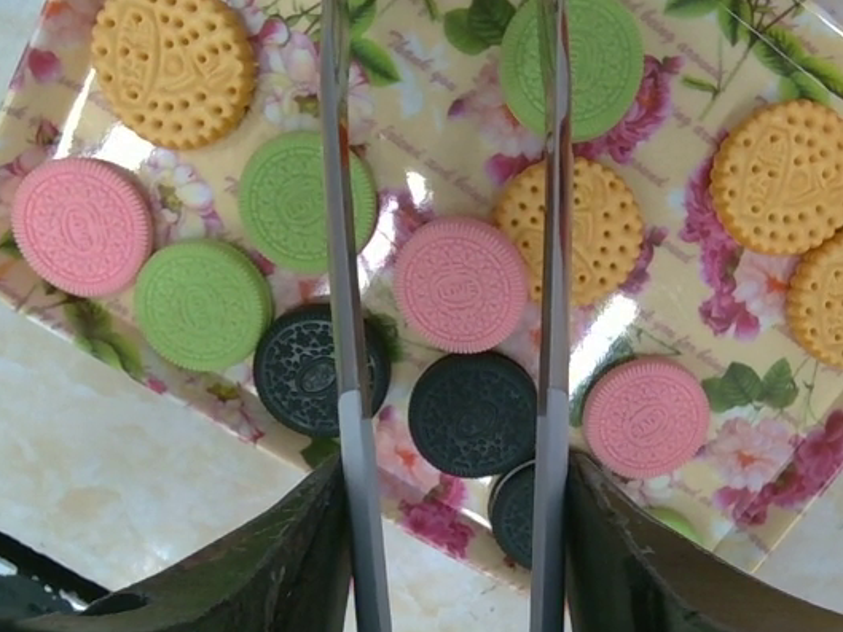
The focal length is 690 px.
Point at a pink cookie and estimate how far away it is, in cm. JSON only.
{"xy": [461, 284], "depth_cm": 22.1}
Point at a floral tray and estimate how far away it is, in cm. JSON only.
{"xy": [776, 457], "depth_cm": 26.0}
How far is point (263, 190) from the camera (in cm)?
21.8
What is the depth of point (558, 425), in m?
0.14
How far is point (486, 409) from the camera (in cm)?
23.5
